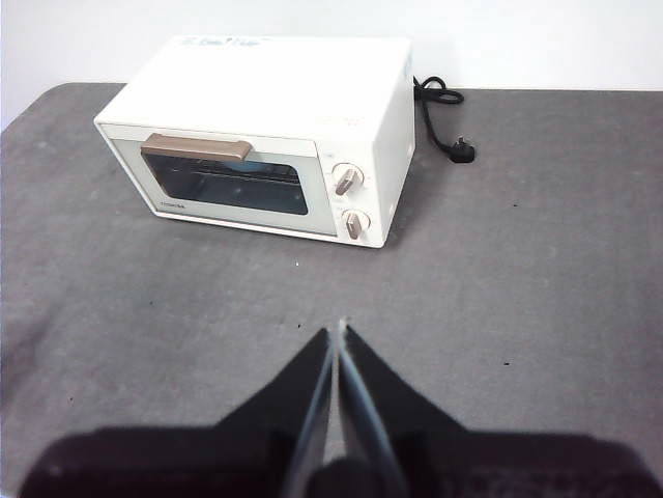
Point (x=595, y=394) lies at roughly 49cm from the camera.
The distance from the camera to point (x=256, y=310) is 61cm.
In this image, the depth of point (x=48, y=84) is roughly 107cm.
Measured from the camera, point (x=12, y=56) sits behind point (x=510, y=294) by 45cm.
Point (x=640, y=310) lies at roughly 54cm from the camera.
